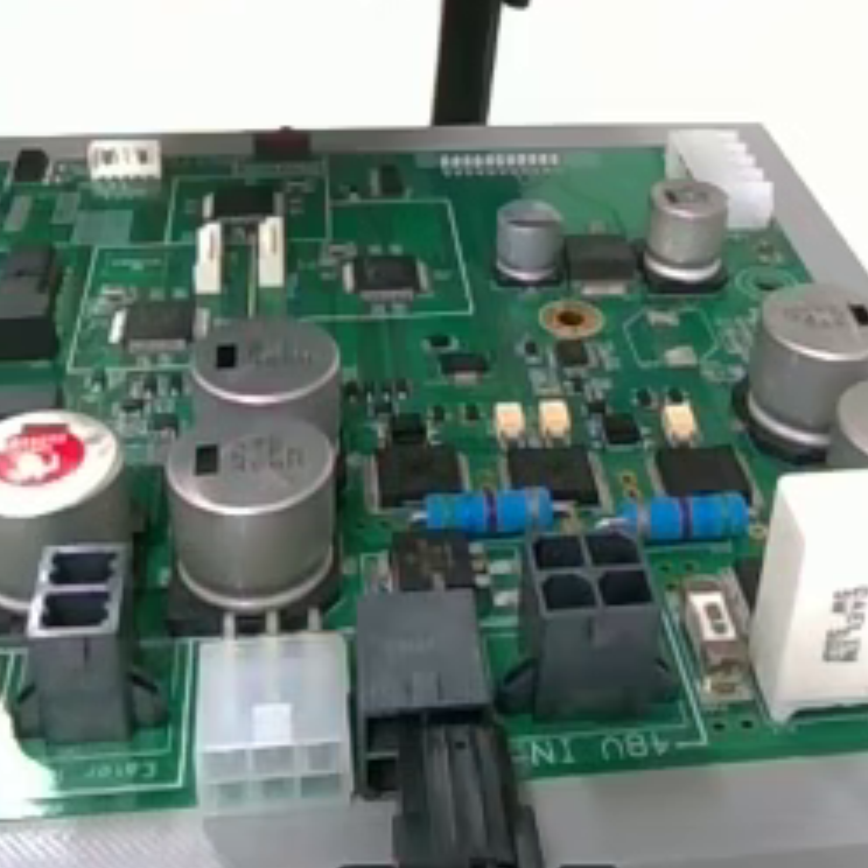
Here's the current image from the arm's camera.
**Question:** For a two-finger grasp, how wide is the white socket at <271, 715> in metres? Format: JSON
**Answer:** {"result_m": 0.014}

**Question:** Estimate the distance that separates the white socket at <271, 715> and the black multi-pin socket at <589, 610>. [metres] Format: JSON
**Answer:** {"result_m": 0.032}

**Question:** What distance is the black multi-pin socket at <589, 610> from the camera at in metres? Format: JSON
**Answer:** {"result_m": 0.134}

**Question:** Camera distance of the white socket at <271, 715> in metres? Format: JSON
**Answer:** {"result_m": 0.128}

